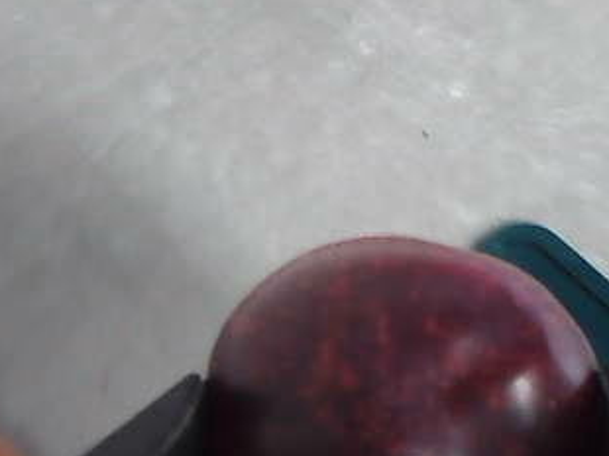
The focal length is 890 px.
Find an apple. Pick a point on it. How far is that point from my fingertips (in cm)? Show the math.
Where the fingertips would meet: at (412, 396), depth: about 12.3 cm
Apple: at (405, 415), depth: about 10.0 cm
Ahead = object depth - fingertip depth = 10.0 - 12.3 = -2.3 cm
Right of the fingertips: about -0.1 cm
Down from the fingertips: about -0.3 cm
Distance = sqrt(ahead^2 + right^2 + down^2) = sqrt((-2.3)^2 + (-0.1)^2 + (-0.3)^2) = 2.3 cm
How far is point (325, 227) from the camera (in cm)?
49.9
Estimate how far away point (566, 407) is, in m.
0.106
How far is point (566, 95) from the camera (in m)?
0.571
